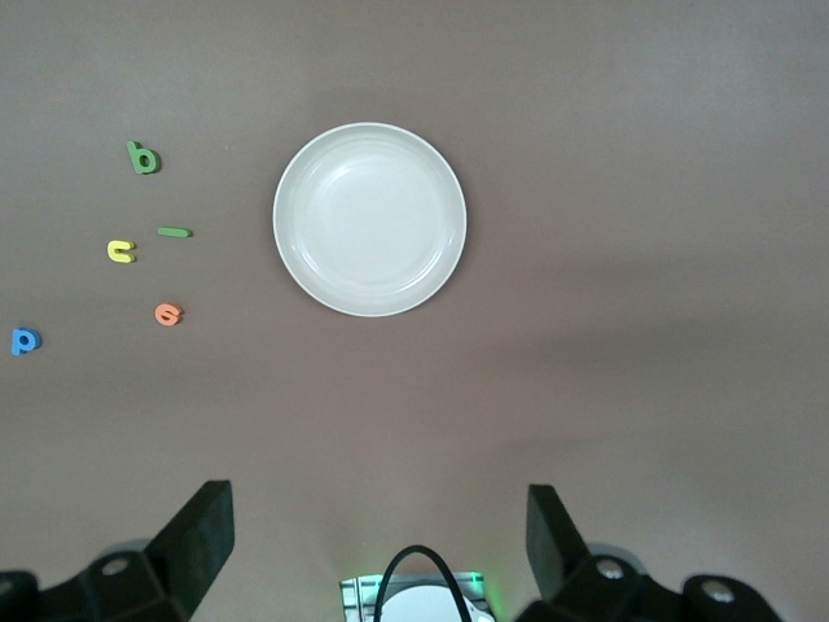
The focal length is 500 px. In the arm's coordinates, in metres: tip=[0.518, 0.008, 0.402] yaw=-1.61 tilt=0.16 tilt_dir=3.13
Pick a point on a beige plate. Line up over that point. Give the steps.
Beige plate: at (371, 220)
Going straight down, the gripper lands at: (402, 268)
Offset right in the picture ~ -0.032 m
Offset up in the picture ~ 0.052 m
Picture right, in the arm's axes = (cos(yaw), sin(yaw)) = (cos(-1.61), sin(-1.61)) = (-0.039, -0.999)
Picture up, in the arm's axes = (-sin(yaw), cos(yaw)) = (0.999, -0.039)
Move = offset right * picture right + offset up * picture up = -0.032 * (-0.039, -0.999) + 0.052 * (0.999, -0.039) = (0.053, 0.030) m
Goal = tip + move = (0.518, 0.008) + (0.053, 0.030) = (0.571, 0.038) m
Length of the move = sqrt(0.053**2 + 0.030**2) = 0.061 m
Lined up before moving (within 0.02 m)? 0.061 >= 0.02, so no
